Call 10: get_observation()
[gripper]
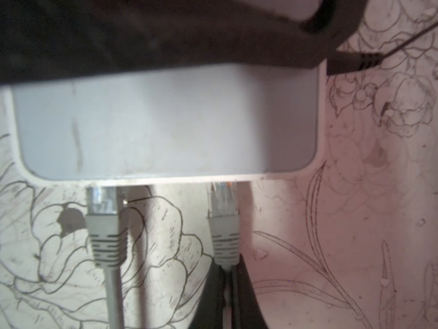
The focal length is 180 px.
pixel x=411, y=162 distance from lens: 9.1 cm
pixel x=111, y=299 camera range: 8.8 cm
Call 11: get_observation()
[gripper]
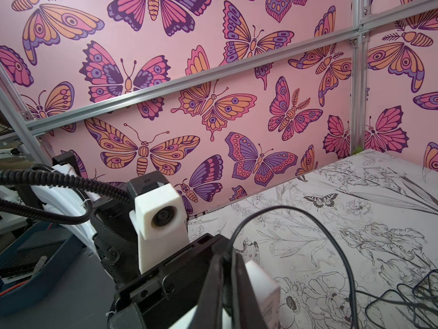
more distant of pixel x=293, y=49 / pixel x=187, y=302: Pixel x=293, y=49
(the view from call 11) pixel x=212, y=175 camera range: 66.7 cm
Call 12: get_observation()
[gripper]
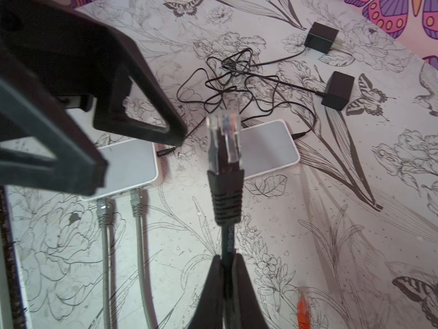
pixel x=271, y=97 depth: 31.4 cm
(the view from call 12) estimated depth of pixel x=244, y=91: 31.9 cm
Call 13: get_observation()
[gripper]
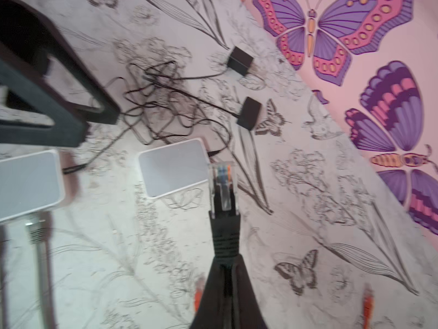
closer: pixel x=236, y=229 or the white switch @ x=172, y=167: Pixel x=236, y=229
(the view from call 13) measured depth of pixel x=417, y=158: 35.6 cm
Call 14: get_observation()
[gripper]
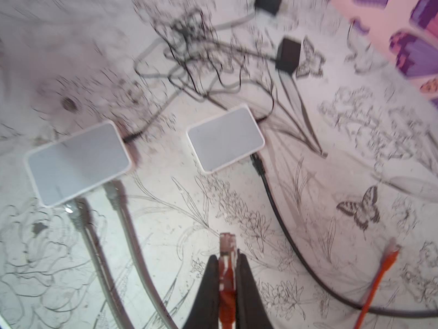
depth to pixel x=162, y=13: 32.0 cm
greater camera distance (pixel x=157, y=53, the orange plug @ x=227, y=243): Pixel x=157, y=53
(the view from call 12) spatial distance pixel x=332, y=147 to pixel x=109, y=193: 32.3 cm
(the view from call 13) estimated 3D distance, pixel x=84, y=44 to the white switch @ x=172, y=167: 26.5 cm
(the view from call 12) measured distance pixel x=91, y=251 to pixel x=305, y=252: 27.2 cm
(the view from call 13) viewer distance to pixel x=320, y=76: 42.4 cm
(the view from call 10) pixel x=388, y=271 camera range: 10.2 cm
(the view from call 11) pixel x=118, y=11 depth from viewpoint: 47.5 cm
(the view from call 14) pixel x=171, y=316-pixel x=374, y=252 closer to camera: Pixel x=171, y=316
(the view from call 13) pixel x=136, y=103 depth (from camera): 32.0 cm
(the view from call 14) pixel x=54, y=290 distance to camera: 22.3 cm
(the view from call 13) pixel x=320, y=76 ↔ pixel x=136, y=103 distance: 40.7 cm
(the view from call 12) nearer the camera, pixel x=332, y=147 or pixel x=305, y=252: Pixel x=305, y=252
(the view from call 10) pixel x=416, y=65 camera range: 8.3 cm
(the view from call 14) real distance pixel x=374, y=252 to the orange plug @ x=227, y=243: 33.0 cm
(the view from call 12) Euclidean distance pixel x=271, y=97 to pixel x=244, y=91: 4.7 cm
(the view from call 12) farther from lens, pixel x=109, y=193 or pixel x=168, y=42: Pixel x=168, y=42
